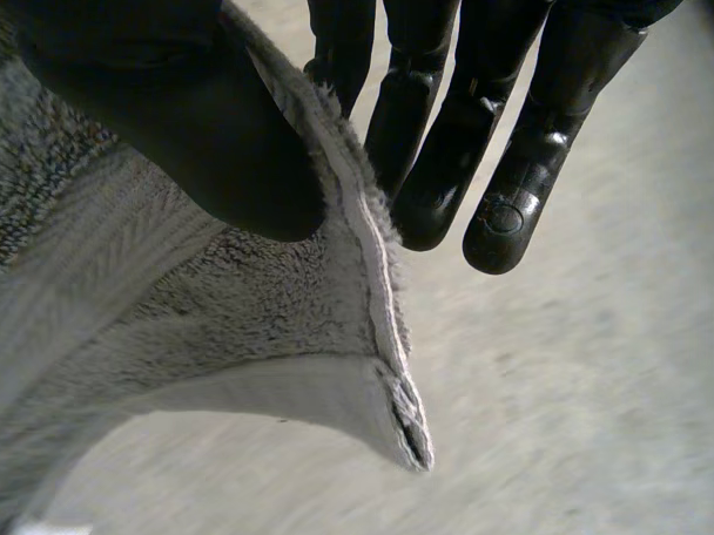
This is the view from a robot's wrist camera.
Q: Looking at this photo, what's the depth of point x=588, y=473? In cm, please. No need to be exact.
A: 69 cm.
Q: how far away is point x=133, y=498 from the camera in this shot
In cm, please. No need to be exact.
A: 51 cm.
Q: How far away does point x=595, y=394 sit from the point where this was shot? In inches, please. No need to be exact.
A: 28 in.
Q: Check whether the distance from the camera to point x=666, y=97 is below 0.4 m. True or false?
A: False.
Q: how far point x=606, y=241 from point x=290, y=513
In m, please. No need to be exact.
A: 0.65 m.
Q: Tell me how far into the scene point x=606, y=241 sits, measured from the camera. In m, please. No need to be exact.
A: 0.79 m.
